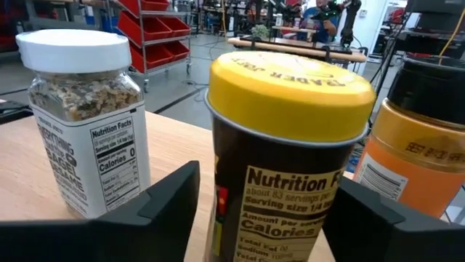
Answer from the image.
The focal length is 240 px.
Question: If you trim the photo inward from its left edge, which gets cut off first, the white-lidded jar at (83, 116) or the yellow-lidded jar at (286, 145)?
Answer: The white-lidded jar.

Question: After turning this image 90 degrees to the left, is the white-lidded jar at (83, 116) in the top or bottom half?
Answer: Bottom.

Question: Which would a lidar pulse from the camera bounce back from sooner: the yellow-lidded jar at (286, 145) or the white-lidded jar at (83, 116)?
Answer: The yellow-lidded jar.

